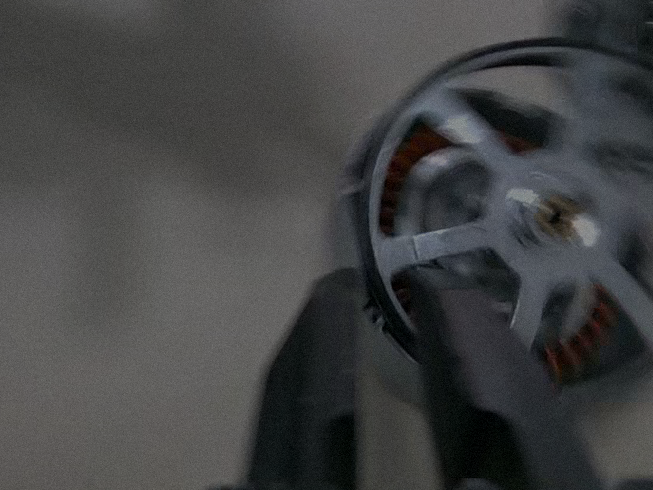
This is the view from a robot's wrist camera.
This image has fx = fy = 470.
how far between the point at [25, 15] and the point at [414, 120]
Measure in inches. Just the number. 4.9
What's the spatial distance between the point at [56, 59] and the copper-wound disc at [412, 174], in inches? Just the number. 4.5
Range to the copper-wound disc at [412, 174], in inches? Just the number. 4.4
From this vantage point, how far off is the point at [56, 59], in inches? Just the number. 5.5
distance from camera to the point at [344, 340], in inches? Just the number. 2.9
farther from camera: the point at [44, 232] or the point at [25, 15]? point at [25, 15]
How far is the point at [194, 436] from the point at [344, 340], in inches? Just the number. 2.4
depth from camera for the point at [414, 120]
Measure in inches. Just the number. 4.5
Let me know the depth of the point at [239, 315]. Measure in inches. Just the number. 4.9
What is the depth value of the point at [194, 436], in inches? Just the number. 4.5
